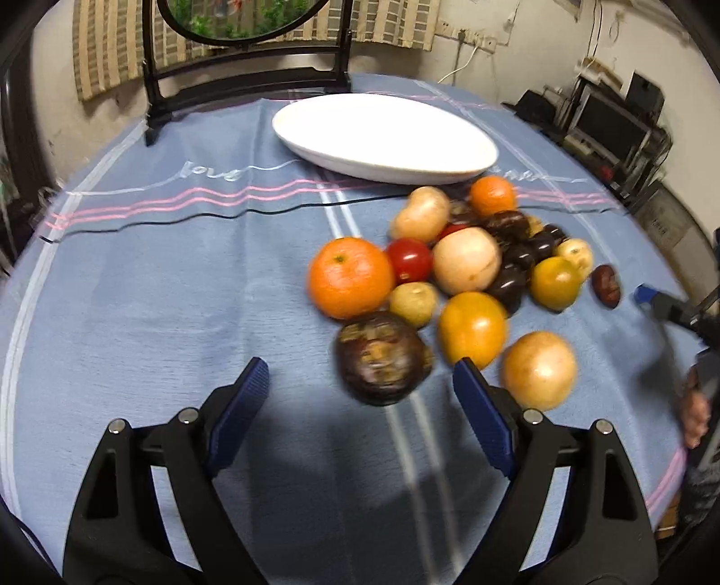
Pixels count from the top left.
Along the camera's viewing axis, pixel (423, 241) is 17.6 centimeters out.
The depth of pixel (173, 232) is 17.7 centimeters.
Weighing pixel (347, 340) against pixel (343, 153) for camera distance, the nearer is pixel (347, 340).
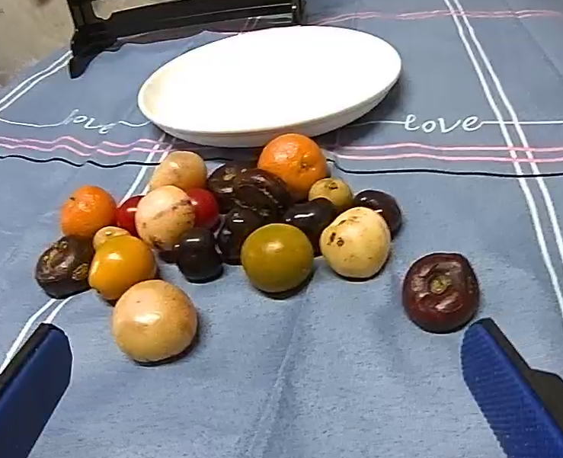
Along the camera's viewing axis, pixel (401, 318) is 23.6 centimeters out.
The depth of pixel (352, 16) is 60.4 centimeters.
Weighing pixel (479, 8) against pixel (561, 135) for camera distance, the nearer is pixel (561, 135).
